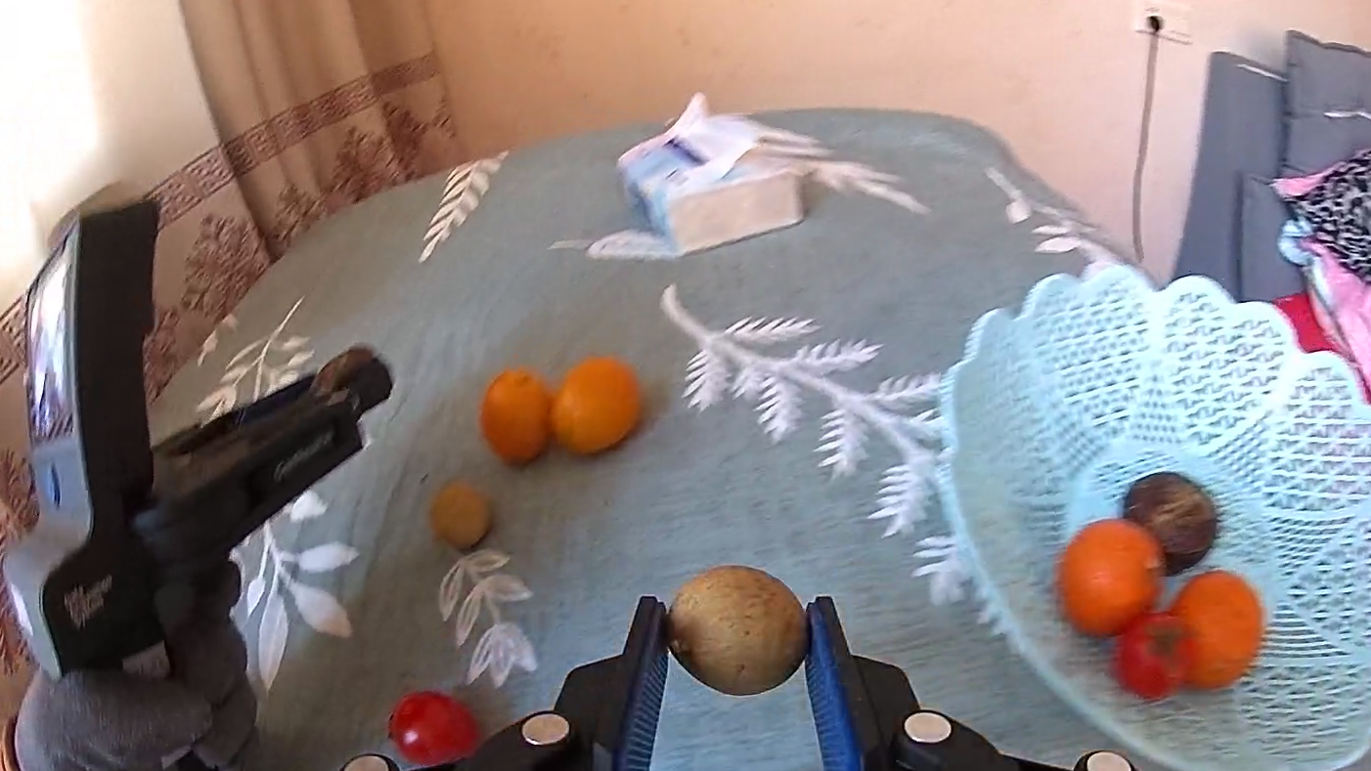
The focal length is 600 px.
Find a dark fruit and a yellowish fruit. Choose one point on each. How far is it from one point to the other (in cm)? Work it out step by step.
Dark fruit: at (1164, 502), depth: about 17.5 cm
Yellowish fruit: at (739, 630), depth: about 11.5 cm
Offset across the image: about 15.5 cm
Depth offset = 17.5 - 11.5 = 6.0 cm
Distance = sqrt(offset across the image^2 + depth offset^2) = sqrt(15.5^2 + 6.0^2) = 16.6 cm
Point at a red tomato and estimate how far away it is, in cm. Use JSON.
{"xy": [430, 728], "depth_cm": 16.0}
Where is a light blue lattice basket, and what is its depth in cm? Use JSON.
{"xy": [1109, 379], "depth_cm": 22.7}
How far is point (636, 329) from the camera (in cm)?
32.5
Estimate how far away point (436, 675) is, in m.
0.195
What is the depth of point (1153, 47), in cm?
83.1
